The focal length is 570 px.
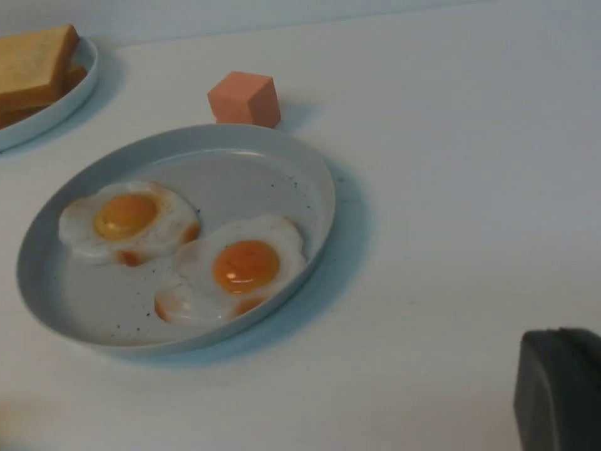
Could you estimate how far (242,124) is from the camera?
396mm

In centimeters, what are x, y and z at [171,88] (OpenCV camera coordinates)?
(-11.0, -11.7, 49.7)

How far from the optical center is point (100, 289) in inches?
12.80

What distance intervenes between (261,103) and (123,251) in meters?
0.14

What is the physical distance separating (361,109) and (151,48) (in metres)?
0.25

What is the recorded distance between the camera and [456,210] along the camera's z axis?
1.085 ft

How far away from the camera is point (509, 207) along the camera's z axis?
325 millimetres

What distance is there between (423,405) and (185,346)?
11.4cm

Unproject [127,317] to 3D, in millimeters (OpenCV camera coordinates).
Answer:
(-92, 49, 308)

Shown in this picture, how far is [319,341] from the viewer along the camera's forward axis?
280 millimetres

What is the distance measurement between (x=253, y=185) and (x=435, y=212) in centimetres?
11.9

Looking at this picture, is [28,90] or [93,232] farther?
[28,90]

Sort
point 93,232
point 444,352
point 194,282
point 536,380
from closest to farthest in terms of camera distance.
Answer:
point 536,380 < point 444,352 < point 194,282 < point 93,232

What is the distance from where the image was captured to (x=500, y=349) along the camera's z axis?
25.8 cm

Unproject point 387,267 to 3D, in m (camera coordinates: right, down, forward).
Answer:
(0.048, 0.023, 0.307)

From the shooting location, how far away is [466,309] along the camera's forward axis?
0.28 m

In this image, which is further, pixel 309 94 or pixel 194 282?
pixel 309 94

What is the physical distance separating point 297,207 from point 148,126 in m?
0.17

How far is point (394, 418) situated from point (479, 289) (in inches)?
3.28

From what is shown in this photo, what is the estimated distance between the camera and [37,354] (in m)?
0.30

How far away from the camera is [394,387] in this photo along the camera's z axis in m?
0.25

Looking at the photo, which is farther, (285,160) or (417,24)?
(417,24)

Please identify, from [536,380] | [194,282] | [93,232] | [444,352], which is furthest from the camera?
[93,232]
